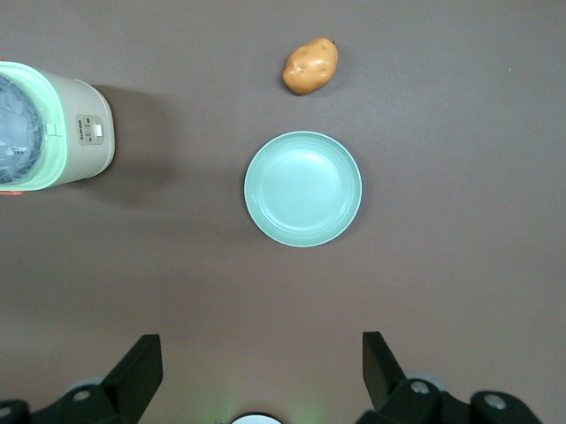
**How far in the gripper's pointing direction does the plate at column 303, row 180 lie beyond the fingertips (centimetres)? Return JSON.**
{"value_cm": 44.1}

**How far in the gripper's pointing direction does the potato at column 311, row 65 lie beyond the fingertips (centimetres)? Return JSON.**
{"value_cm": 38.0}

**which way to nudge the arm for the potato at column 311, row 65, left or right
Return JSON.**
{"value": "right"}

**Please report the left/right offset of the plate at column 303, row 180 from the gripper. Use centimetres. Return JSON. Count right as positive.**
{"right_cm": 3.6}

